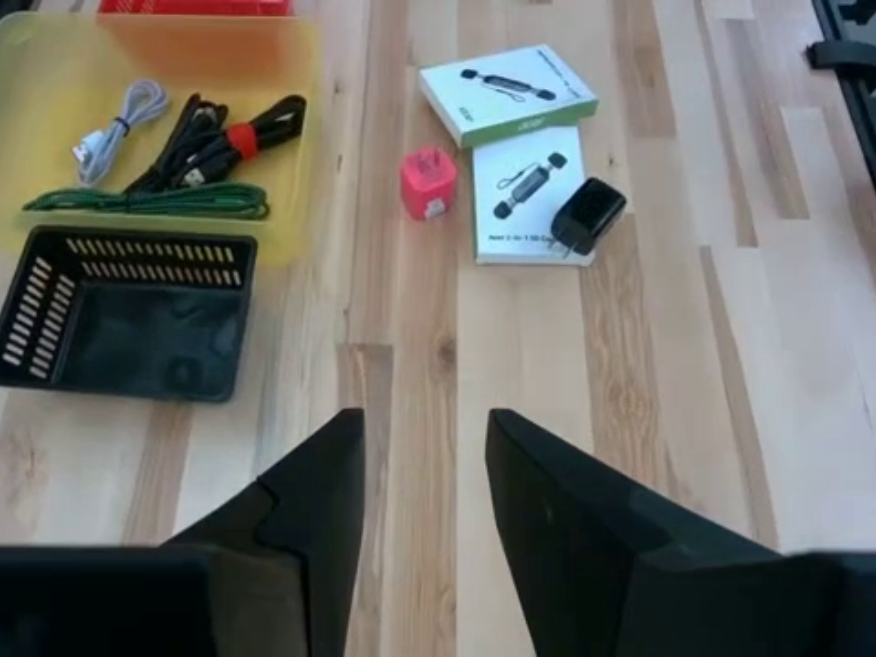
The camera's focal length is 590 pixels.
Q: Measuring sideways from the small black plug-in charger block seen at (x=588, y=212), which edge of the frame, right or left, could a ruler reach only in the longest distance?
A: left
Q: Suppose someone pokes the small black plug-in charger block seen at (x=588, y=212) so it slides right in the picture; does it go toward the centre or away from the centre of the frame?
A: away from the centre
